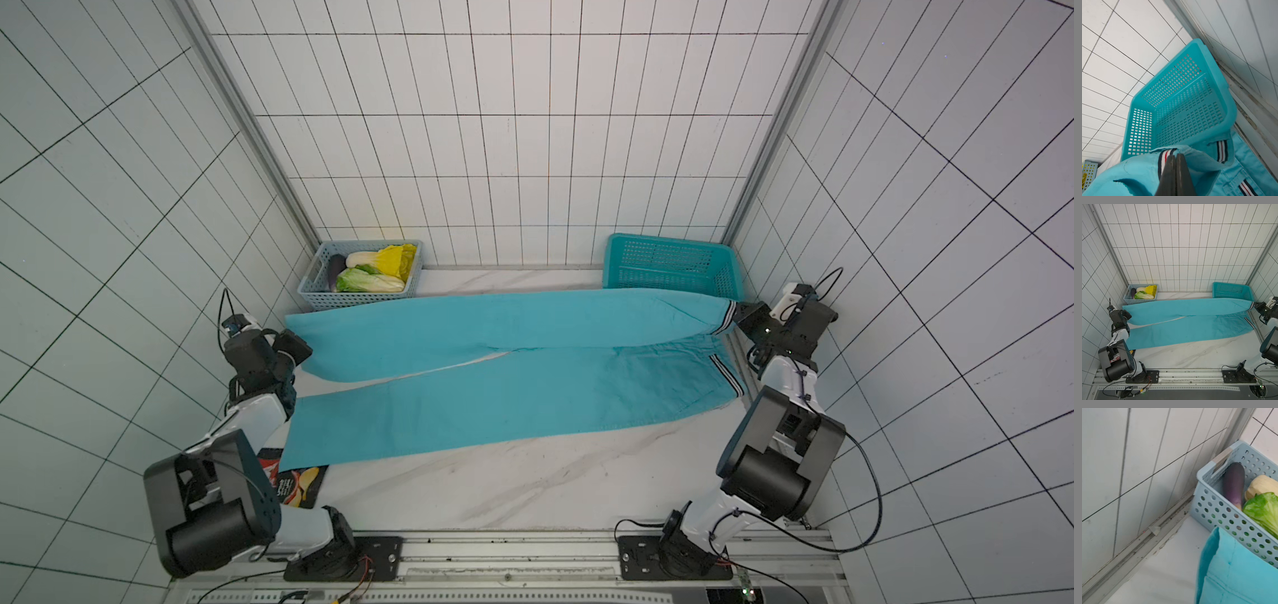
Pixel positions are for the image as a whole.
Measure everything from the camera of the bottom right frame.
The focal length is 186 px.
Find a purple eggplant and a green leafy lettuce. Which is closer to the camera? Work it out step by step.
Purple eggplant: at (1233, 485), depth ≈ 37.5 cm
Green leafy lettuce: at (1275, 519), depth ≈ 29.6 cm
Compare the depths: 29.6 < 37.5
Answer: green leafy lettuce
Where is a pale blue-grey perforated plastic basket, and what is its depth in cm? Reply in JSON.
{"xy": [1235, 528], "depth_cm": 30.1}
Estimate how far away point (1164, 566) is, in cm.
27.6
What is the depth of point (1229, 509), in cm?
29.4
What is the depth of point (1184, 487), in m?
0.415
